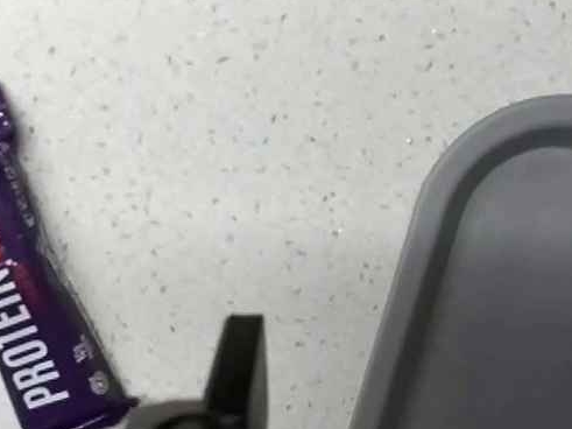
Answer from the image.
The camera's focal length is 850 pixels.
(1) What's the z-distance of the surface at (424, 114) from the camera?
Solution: 0.326m.
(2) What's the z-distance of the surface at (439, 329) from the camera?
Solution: 0.337m.
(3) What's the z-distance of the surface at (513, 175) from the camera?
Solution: 0.326m.
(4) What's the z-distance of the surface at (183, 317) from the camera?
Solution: 0.342m.
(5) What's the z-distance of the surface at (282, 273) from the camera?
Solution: 0.338m.
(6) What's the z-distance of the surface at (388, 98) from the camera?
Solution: 0.325m.
